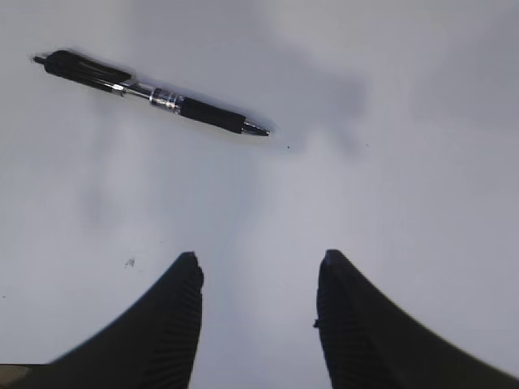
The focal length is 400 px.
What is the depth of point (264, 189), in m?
0.25
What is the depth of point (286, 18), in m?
0.23
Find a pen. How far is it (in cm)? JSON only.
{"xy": [69, 65], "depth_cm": 23.8}
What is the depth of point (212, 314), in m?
0.27
